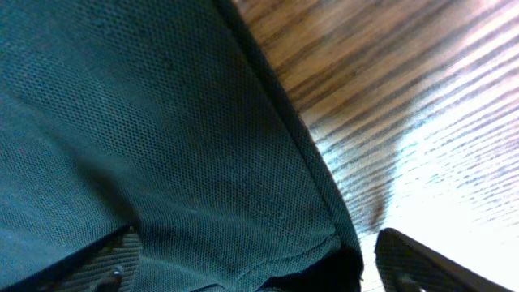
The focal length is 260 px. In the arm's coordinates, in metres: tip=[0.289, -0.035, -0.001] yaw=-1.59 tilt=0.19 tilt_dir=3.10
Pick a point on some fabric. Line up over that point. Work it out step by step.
Fabric: pixel (156, 142)
Spot straight below the gripper: (256, 239)
Offset right in the image ≈ -0.029 m
Offset up in the image ≈ 0.039 m
Image right, in the arm's axes = (cos(yaw), sin(yaw)) = (cos(-1.59), sin(-1.59)) = (-0.019, -1.000)
Image up, in the arm's axes = (-sin(yaw), cos(yaw)) = (1.000, -0.019)
Move = offset right × image right + offset up × image up = -0.029 × (-0.019, -1.000) + 0.039 × (1.000, -0.019) = (0.040, 0.028) m
New position = tip + move = (0.289, -0.035) + (0.040, 0.028) = (0.329, -0.007) m
Distance to move = √(0.040² + 0.028²) = 0.049 m
Lined up to begin with (within 0.02 m)? 0.049 ≥ 0.02, so no
